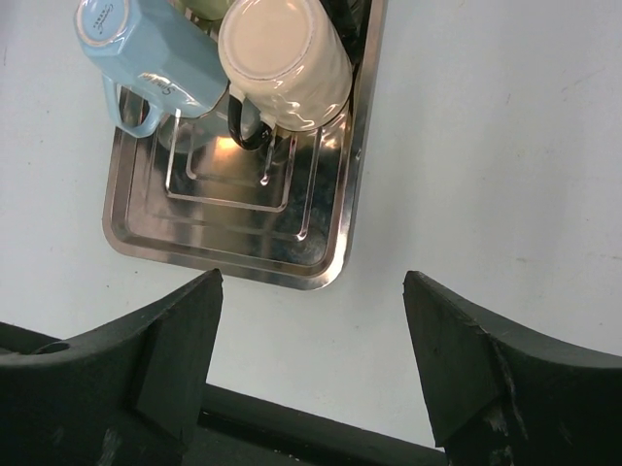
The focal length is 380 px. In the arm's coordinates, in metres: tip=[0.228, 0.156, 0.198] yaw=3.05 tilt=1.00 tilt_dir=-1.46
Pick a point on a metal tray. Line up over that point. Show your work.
Metal tray: at (266, 217)
Going straight down, the gripper lands at: (379, 271)
Offset right in the picture ≈ -0.102 m
Offset up in the picture ≈ 0.049 m
Picture right, in the arm's axes = (cos(yaw), sin(yaw)) = (cos(3.05), sin(3.05)) = (-0.996, 0.091)
Picture up, in the arm's axes = (-sin(yaw), cos(yaw)) = (-0.091, -0.996)
Move = offset right * picture right + offset up * picture up = -0.102 * (-0.996, 0.091) + 0.049 * (-0.091, -0.996) = (0.097, -0.058) m
Target = tip + move = (0.228, 0.156) + (0.097, -0.058) = (0.325, 0.098) m
Length of the move = sqrt(0.097^2 + (-0.058)^2) = 0.113 m
Already lined up (within 0.02 m)? 0.113 >= 0.02, so no
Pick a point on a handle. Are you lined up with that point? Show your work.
Handle: at (148, 126)
Going straight down, the gripper lands at: (379, 271)
Offset right in the picture ≈ -0.216 m
Offset up in the picture ≈ 0.139 m
Picture right, in the arm's axes = (cos(yaw), sin(yaw)) = (cos(3.05), sin(3.05)) = (-0.996, 0.091)
Picture up, in the arm's axes = (-sin(yaw), cos(yaw)) = (-0.091, -0.996)
Move = offset right * picture right + offset up * picture up = -0.216 * (-0.996, 0.091) + 0.139 * (-0.091, -0.996) = (0.202, -0.158) m
Target = tip + move = (0.228, 0.156) + (0.202, -0.158) = (0.430, -0.002) m
Length of the move = sqrt(0.202^2 + (-0.158)^2) = 0.256 m
Lined up (within 0.02 m)? 0.256 >= 0.02, so no
